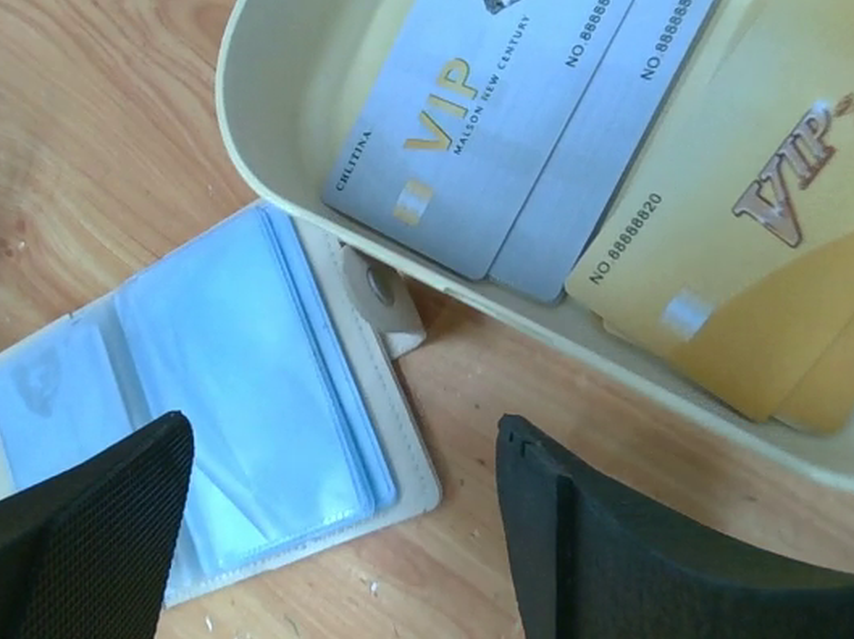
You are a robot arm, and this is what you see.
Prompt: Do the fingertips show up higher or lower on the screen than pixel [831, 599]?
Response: higher

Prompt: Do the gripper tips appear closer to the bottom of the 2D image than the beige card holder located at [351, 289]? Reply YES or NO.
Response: YES

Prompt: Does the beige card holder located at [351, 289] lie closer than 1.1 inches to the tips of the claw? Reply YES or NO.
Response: NO

